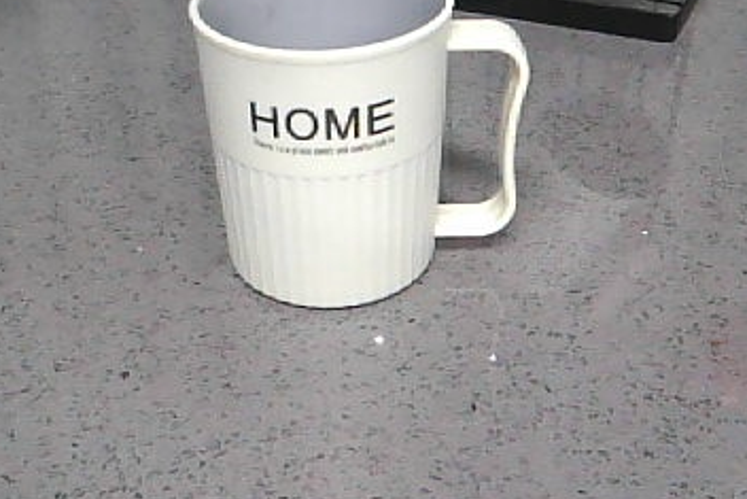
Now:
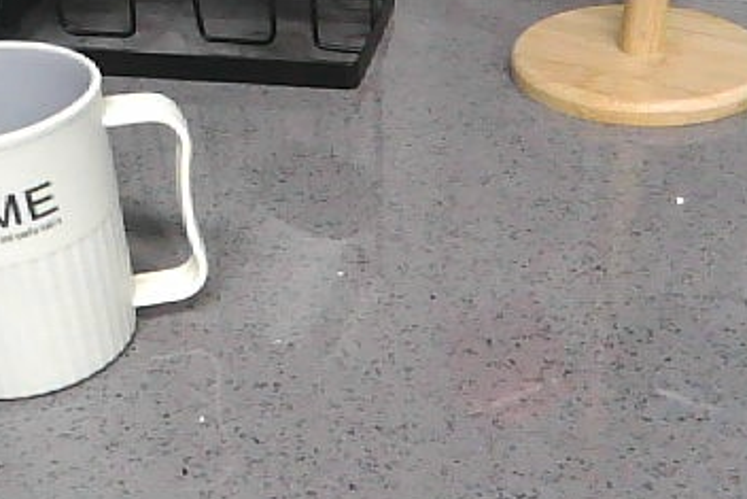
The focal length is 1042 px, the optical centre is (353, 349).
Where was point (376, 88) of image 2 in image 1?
[694, 44]
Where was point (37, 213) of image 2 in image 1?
[374, 129]
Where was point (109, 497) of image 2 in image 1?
[399, 419]
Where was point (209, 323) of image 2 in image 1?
[504, 264]
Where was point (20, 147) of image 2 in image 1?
[372, 61]
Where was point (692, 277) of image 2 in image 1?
out of view
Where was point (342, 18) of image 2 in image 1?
out of view
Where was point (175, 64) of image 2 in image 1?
out of view
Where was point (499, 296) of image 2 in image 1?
out of view
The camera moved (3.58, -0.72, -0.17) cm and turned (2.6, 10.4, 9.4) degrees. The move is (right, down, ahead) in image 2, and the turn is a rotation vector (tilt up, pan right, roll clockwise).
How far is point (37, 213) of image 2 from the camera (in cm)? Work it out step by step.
Match in image 1: (374, 129)
Lens distortion: small
Without the rotation = (374, 129) rotated by (-2.6, -10.4, -9.4) degrees = (152, 190)
Shift in x = 152 − 37 = 115 px
Pixels from centre = 152 − 353 = -201 px
Depth = (focal length × move right − pixels from centre × move ahead) / shift = (1042 × 3.58 − (-201) × (-0.17)) / 115 = (3730.36 − 34.17) / 115 = 3696.19 / 115 = 32.1 cm
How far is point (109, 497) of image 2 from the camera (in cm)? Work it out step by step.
Match in image 1: (399, 419)
Lens distortion: small
Without the rotation = (399, 419) rotated by (-2.6, -10.4, -9.4) degrees = (224, 474)
Shift in x = 224 − 109 = 115 px
Pixels from centre = 224 − 353 = -129 px
Depth = (focal length × move right − pixels from centre × move ahead) / shift = (1042 × 3.58 − (-129) × (-0.17)) / 115 = (3730.36 − 21.93) / 115 = 3708.43 / 115 = 32.2 cm
